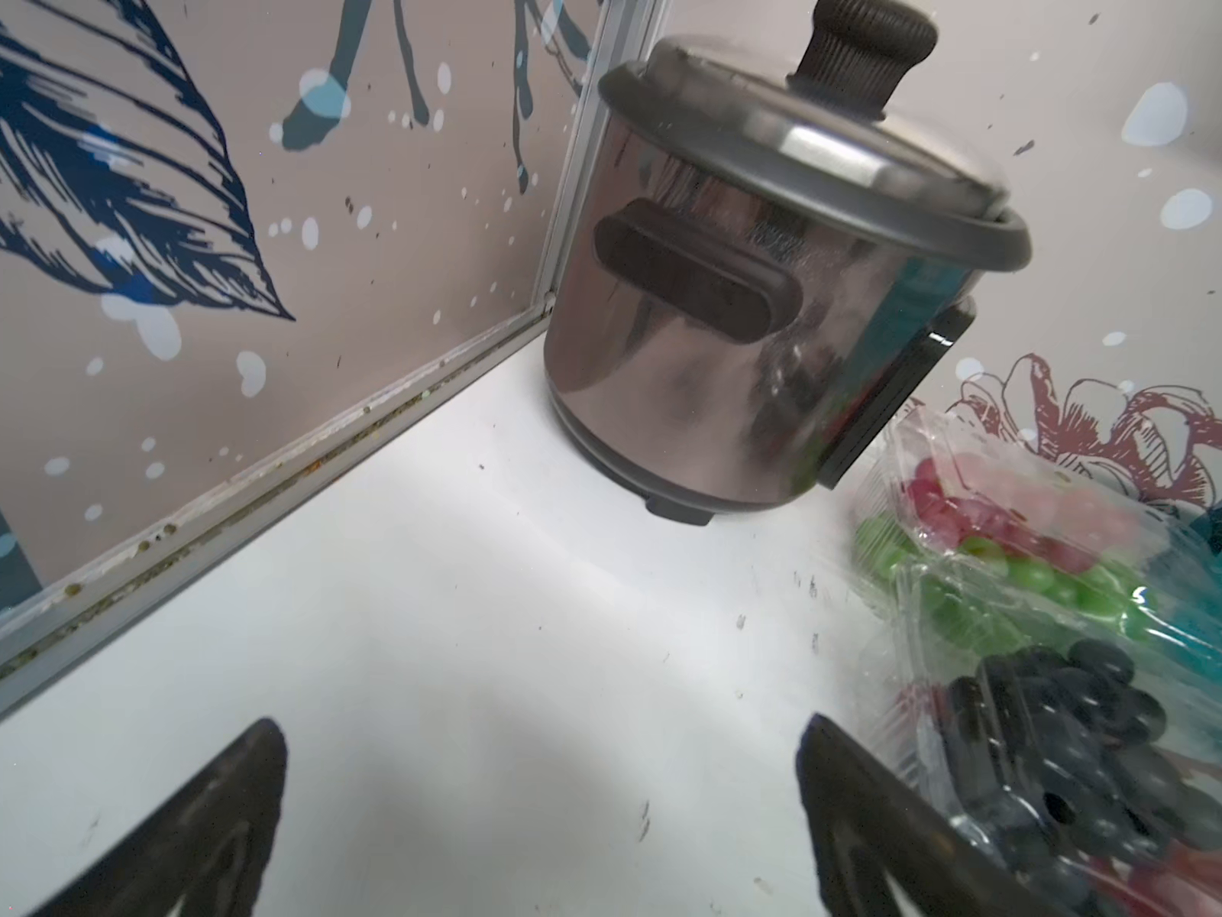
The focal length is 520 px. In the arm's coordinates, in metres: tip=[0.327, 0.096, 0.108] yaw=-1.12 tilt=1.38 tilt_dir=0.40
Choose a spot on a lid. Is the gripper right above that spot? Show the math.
Lid: at (803, 138)
Where the gripper would land: (450, 893)
Offset right in the picture ≈ 0.071 m
Offset up in the picture ≈ 0.161 m
Picture right, in the arm's axes = (cos(yaw), sin(yaw)) = (cos(-1.12), sin(-1.12)) = (0.436, -0.900)
Picture up, in the arm's axes = (-sin(yaw), cos(yaw)) = (0.900, 0.436)
Move = offset right × picture right + offset up × picture up = 0.071 × (0.436, -0.900) + 0.161 × (0.900, 0.436) = (0.176, 0.006) m
Goal = tip + move = (0.327, 0.096) + (0.176, 0.006) = (0.503, 0.102) m
Length of the move = √(0.176² + 0.006²) = 0.176 m
Lined up (within 0.02 m)? 0.176 ≥ 0.02, so no
